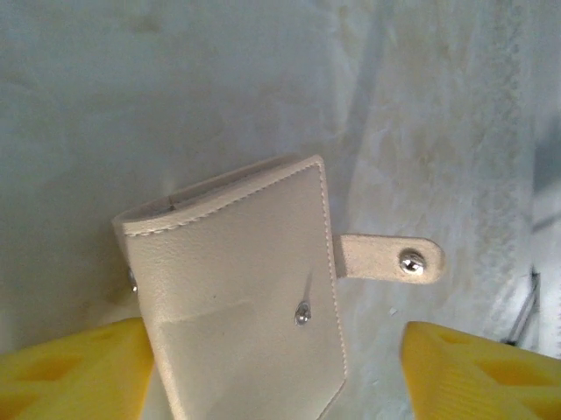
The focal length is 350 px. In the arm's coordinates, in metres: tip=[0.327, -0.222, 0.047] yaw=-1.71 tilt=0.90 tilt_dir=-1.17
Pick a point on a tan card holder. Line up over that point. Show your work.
Tan card holder: at (230, 257)
Spot straight below the gripper: (246, 326)
Gap right in the image ≈ -0.006 m
Gap up in the image ≈ 0.021 m
Image right, in the arm's axes = (cos(yaw), sin(yaw)) = (cos(-1.71), sin(-1.71)) = (-0.139, -0.990)
Image up, in the arm's axes = (-sin(yaw), cos(yaw)) = (0.990, -0.139)
Move = gap right × image right + gap up × image up = -0.006 × (-0.139, -0.990) + 0.021 × (0.990, -0.139) = (0.022, 0.003) m
Target = tip + move = (0.327, -0.222) + (0.022, 0.003) = (0.349, -0.219) m
Distance to move = √(0.022² + 0.003²) = 0.022 m
Lined up before the move (within 0.02 m)? 0.022 ≥ 0.02, so no
